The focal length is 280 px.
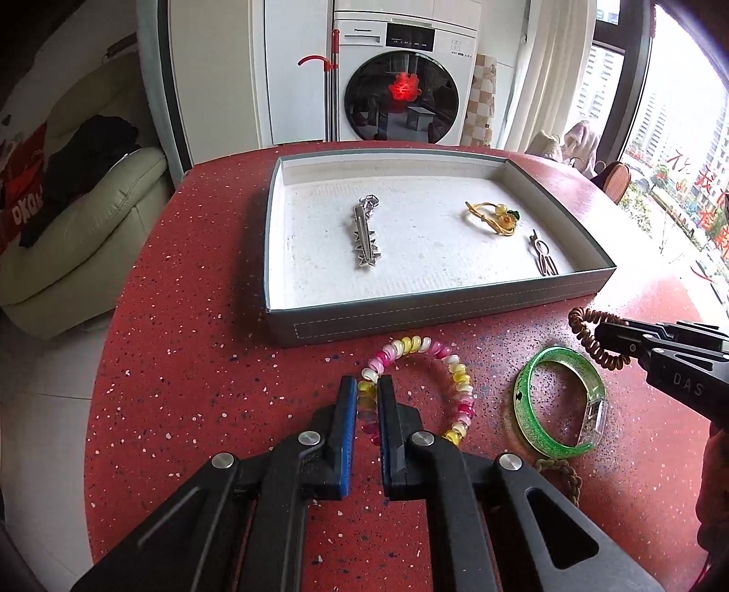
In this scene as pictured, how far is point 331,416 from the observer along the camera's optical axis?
94 mm

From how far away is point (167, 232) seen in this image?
0.239 meters

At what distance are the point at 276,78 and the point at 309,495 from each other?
1264 millimetres

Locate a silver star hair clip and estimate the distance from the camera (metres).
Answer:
(363, 242), 0.212 metres

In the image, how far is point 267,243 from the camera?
169 mm

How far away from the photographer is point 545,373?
0.524 feet

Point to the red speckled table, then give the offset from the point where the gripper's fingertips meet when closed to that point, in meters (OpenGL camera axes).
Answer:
[182, 364], offset (-0.122, -0.001, -0.024)

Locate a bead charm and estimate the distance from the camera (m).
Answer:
(495, 219), 0.256 m

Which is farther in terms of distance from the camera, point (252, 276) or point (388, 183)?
point (388, 183)

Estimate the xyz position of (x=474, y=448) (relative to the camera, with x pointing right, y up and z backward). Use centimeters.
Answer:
(5.8, -7.4, -13.2)

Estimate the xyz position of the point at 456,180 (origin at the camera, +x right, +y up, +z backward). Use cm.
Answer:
(10.9, 16.1, -30.8)

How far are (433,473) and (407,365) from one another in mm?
97

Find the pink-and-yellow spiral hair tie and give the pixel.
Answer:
[424, 387]

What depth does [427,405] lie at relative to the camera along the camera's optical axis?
0.147m

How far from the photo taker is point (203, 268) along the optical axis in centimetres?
20.7

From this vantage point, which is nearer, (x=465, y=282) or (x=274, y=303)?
(x=274, y=303)

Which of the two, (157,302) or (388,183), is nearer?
(157,302)

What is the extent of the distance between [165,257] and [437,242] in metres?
0.254

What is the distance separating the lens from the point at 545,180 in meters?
0.364

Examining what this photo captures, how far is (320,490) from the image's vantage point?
0.065m

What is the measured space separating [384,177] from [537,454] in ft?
0.993

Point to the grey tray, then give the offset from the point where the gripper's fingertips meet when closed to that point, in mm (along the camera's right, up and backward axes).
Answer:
(410, 319), offset (26, 30, -35)
